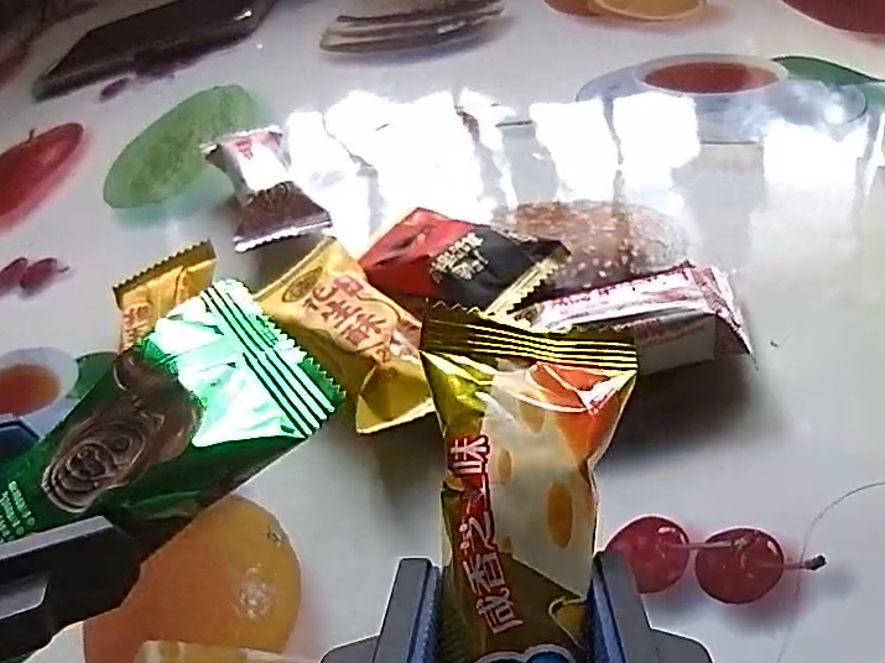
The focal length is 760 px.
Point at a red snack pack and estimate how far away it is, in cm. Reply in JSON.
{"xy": [682, 317], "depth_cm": 17.9}
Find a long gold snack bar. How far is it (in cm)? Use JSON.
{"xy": [524, 401], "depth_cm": 11.7}
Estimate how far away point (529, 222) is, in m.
0.236
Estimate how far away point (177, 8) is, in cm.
41.6
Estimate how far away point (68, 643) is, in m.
0.169
